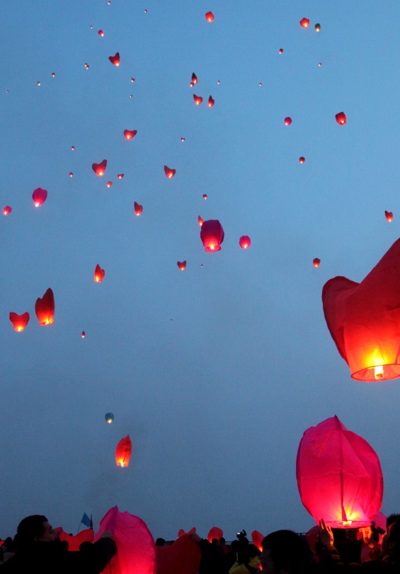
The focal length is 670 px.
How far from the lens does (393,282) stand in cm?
458

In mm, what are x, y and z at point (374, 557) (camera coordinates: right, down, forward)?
(985, 1527, 3776)

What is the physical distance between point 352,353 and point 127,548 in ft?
6.65

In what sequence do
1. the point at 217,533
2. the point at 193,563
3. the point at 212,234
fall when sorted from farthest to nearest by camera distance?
1. the point at 217,533
2. the point at 212,234
3. the point at 193,563

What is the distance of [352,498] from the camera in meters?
4.60

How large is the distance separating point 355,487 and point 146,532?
1480 millimetres

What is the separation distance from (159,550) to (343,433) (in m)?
2.21

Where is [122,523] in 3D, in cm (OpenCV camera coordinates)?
(-52, 161, 450)

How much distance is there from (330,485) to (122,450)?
28.2ft

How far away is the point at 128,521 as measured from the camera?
4540 mm

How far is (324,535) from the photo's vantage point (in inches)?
137

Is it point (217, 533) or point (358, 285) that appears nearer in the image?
point (358, 285)

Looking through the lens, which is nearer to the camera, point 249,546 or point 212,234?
point 249,546

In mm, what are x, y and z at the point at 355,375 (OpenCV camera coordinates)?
(1085, 624, 4729)

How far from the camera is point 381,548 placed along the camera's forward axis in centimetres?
329

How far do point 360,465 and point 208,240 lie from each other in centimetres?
614

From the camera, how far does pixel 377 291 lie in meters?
4.61

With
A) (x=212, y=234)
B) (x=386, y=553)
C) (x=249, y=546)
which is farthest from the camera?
(x=212, y=234)

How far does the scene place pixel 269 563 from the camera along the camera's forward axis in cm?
226

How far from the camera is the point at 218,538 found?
13.9 meters

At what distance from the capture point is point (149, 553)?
4485mm

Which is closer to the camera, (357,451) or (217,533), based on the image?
(357,451)

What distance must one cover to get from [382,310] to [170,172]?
897 centimetres
